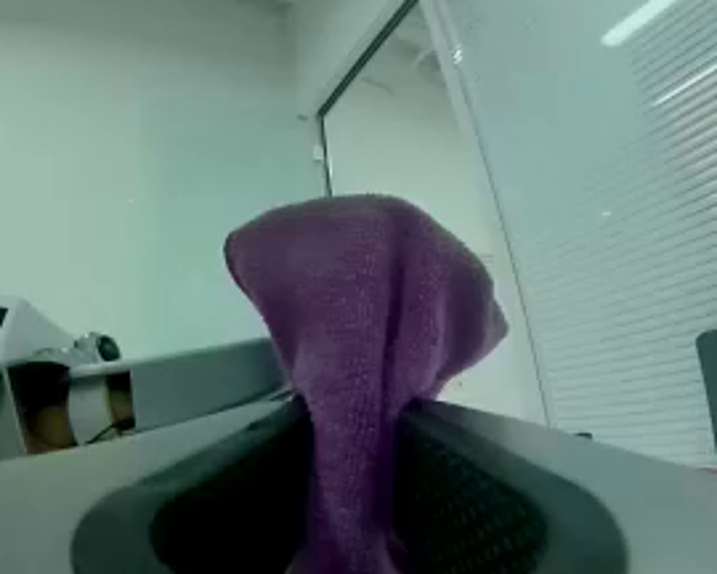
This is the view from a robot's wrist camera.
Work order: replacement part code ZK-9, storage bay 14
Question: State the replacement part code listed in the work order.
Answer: ZK-9

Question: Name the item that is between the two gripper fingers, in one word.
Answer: Cloth

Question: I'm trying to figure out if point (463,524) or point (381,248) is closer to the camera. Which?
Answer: Point (463,524) is in front.

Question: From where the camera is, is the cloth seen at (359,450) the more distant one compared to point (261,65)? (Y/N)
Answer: N.

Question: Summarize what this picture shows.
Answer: A gripper holds up a bunched purple cloth in a room with pale walls, glass panels and horizontal blinds.

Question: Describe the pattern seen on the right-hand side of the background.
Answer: Horizontal stripes, like blinds

